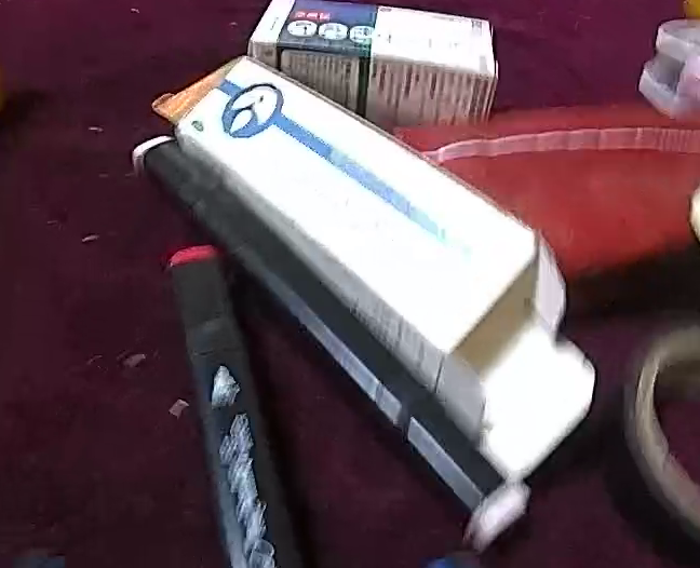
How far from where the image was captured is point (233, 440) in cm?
12.5

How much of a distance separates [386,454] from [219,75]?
0.410 ft

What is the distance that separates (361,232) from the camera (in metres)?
0.15

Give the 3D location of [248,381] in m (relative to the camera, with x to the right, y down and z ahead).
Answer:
(-0.021, 0.020, 0.135)

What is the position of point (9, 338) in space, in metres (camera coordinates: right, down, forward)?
(-0.088, 0.012, 0.156)

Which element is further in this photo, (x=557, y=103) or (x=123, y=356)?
(x=557, y=103)

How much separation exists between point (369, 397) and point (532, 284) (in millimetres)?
42

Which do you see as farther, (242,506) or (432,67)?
(432,67)

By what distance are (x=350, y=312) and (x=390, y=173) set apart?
0.110 ft

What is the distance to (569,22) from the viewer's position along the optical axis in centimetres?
31.7

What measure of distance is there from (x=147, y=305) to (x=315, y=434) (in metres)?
0.06

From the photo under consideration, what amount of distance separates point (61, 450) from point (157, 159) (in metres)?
0.09

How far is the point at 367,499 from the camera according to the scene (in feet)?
0.43

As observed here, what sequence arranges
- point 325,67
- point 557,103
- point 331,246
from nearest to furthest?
point 331,246 < point 325,67 < point 557,103

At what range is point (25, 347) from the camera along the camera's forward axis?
15.4 cm

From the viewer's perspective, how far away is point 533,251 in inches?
5.20

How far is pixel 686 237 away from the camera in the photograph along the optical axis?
0.547ft

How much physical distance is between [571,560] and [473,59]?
0.485 ft

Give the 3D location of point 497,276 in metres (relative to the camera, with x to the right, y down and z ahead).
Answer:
(0.030, -0.002, 0.133)

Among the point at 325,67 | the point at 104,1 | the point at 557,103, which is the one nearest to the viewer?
the point at 325,67

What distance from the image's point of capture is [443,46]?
0.20 meters

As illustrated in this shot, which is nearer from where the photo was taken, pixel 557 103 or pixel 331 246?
pixel 331 246

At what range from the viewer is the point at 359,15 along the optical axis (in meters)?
0.21
